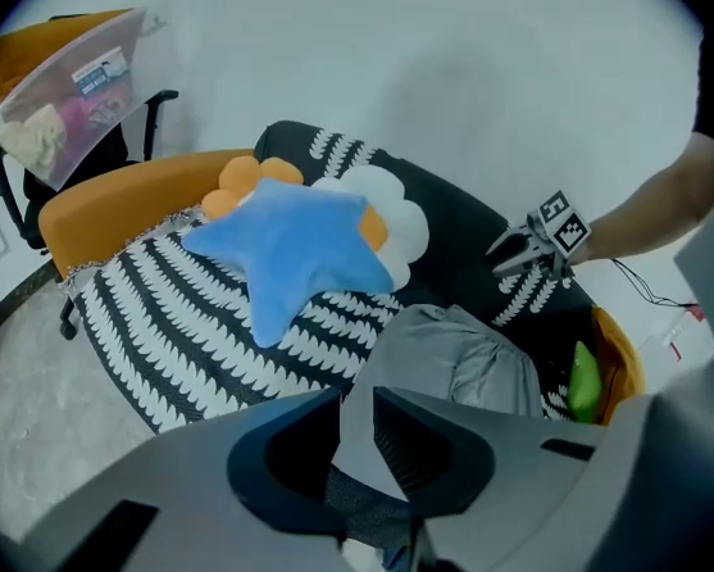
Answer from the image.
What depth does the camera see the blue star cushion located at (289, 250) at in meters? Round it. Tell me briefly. The camera sees the blue star cushion located at (289, 250) at a depth of 0.27 m.
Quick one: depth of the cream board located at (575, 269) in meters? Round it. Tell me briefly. No cream board in view, so I can't say.
